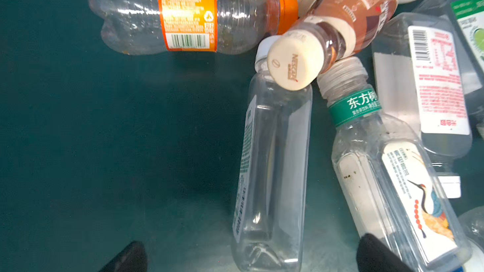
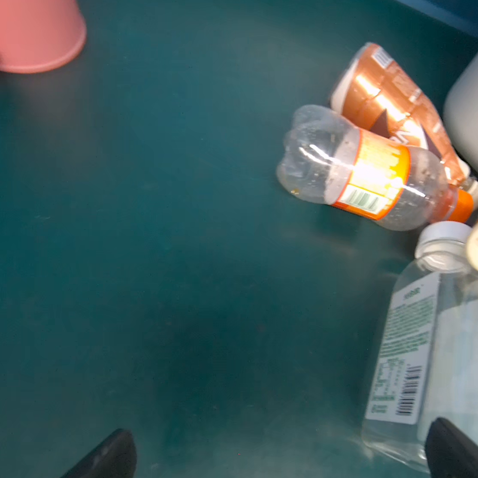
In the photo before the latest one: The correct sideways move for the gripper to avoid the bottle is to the right.
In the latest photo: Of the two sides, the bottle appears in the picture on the right.
